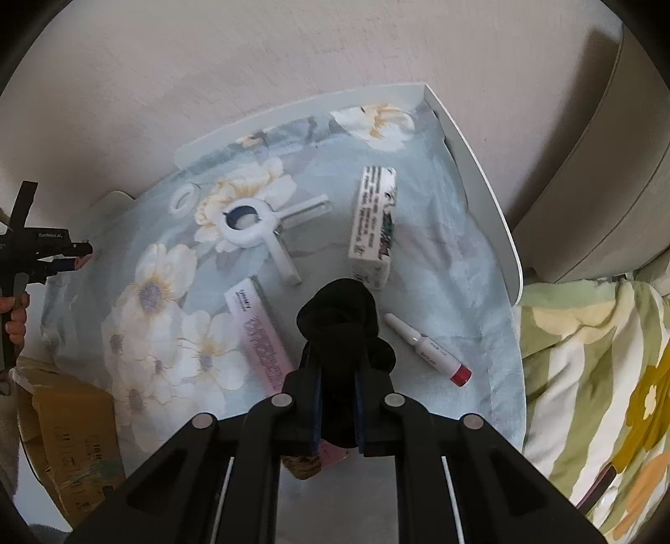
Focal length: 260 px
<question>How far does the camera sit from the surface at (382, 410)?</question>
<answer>7.2 centimeters</answer>
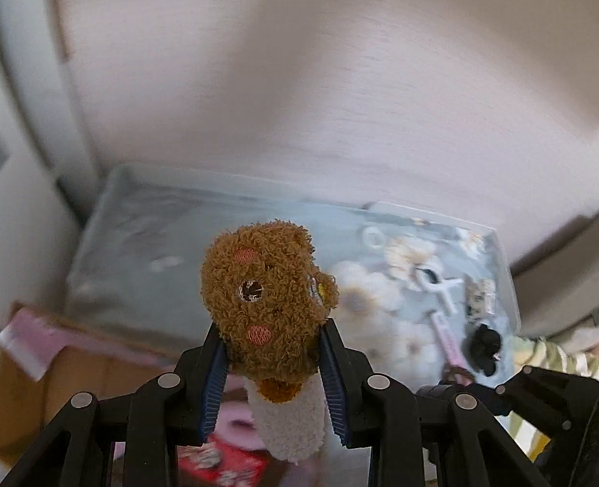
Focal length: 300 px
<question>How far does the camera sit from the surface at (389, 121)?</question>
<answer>33.3 centimeters</answer>
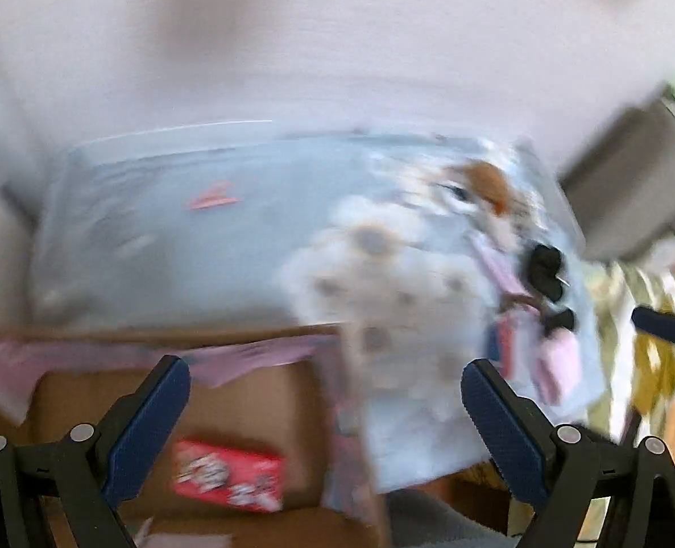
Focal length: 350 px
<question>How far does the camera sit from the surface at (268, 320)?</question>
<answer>29.7 centimeters</answer>
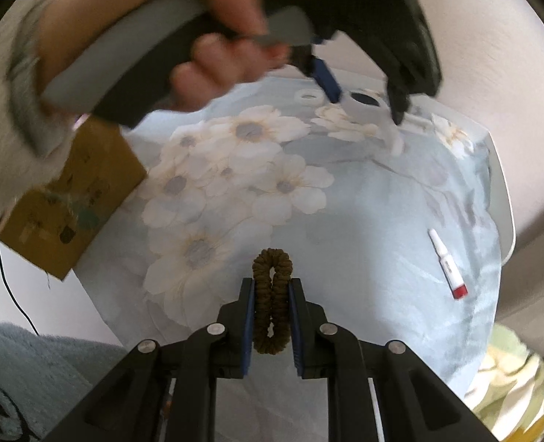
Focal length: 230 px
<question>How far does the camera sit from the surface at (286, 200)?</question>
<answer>18.6 centimeters</answer>
